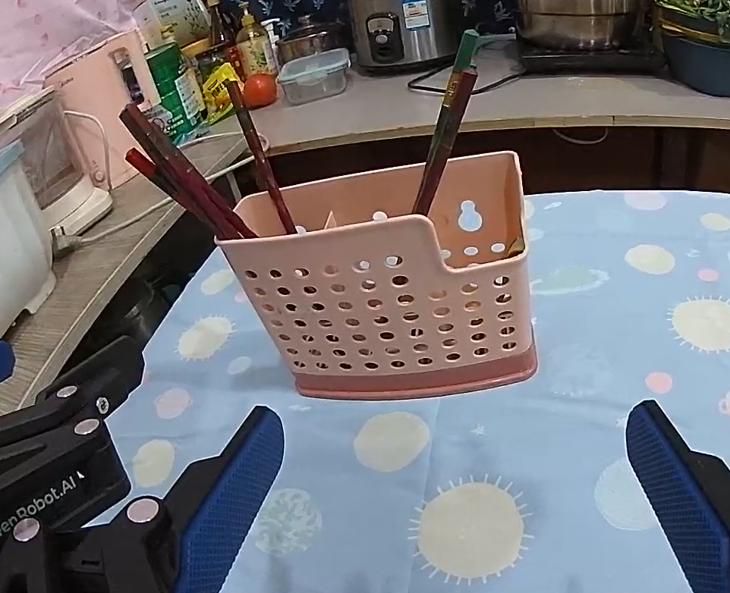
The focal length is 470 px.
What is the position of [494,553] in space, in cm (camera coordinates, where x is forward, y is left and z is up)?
(22.6, -6.5, -14.4)

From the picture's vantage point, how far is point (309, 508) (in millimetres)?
283

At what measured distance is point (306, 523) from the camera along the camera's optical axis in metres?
0.275

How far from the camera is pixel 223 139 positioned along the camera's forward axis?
740mm

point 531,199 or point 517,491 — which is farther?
point 531,199

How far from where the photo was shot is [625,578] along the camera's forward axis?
187 mm

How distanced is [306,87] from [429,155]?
72.8cm

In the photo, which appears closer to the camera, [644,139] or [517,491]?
[517,491]

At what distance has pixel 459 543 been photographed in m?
0.238

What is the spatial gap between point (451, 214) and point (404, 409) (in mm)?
138

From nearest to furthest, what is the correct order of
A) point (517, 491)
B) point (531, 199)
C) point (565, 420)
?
point (517, 491) → point (565, 420) → point (531, 199)

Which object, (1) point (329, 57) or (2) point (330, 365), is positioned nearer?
(2) point (330, 365)

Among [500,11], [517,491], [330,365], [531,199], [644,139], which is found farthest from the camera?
[500,11]

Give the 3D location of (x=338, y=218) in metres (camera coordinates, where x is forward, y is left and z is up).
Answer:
(0.318, 0.018, 0.053)

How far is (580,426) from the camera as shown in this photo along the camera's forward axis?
26.7 centimetres

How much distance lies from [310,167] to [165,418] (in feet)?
1.970

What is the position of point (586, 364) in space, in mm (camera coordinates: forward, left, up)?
(302, -154, -49)

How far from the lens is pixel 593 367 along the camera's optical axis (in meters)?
0.298

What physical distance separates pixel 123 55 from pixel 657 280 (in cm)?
84.4

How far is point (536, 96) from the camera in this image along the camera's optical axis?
2.148 feet

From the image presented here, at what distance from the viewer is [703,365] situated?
0.867 ft

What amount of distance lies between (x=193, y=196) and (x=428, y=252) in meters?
0.141

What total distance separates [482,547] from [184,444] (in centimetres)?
24.4
